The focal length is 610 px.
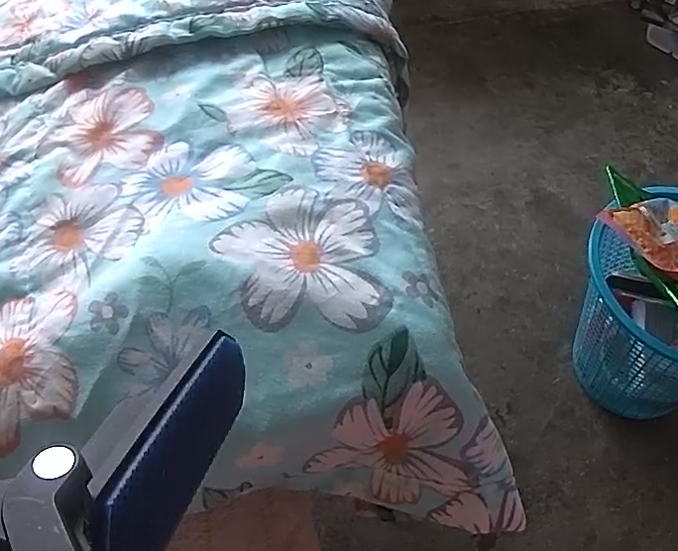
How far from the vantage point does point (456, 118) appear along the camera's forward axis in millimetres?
1071

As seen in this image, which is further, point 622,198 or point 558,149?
point 558,149

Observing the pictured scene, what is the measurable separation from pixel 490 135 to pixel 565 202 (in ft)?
0.64

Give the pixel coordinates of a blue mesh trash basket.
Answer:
(666, 303)

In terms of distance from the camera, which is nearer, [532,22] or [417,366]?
[417,366]

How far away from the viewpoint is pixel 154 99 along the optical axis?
0.33 metres

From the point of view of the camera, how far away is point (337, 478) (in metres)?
0.25

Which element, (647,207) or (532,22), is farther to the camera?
(532,22)

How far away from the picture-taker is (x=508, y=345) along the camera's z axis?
0.80m

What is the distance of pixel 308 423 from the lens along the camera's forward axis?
0.23 meters

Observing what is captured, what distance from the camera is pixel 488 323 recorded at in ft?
2.68

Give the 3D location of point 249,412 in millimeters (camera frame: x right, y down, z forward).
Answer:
(-35, 52, 228)

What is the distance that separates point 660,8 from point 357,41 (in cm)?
107.0

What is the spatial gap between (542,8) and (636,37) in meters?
0.24

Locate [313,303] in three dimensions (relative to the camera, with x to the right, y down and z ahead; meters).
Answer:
(-0.010, 0.011, 0.243)

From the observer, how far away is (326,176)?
28.9 cm

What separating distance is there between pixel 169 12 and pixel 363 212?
20.3 cm

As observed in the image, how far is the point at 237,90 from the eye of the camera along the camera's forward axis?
330 mm
